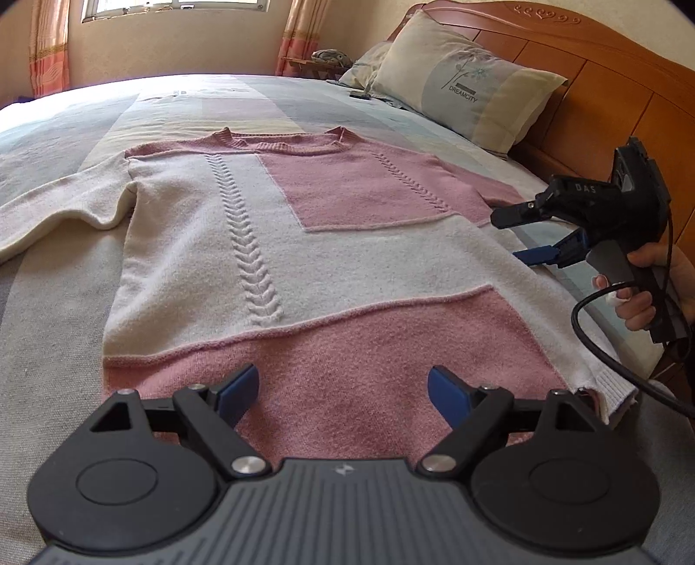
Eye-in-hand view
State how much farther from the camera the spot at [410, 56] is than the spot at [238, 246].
64.9 centimetres
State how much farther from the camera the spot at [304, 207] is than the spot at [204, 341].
13.1 centimetres
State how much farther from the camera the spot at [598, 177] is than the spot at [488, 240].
31.3 centimetres
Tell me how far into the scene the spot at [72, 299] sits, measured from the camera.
15.7 centimetres
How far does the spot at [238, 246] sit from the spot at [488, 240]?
25.1 centimetres
